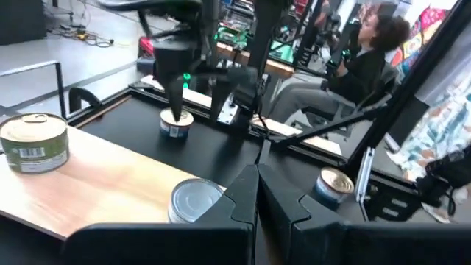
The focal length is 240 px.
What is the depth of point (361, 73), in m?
1.83
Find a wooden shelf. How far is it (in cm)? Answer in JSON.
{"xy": [110, 183], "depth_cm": 40.7}
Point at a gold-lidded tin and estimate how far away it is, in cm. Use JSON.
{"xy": [33, 142], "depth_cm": 34.9}
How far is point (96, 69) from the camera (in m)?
2.80
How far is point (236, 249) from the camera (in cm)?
3.5
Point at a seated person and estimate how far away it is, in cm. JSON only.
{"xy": [361, 66], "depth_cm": 182.4}
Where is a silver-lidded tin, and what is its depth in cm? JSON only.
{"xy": [196, 202], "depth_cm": 34.6}
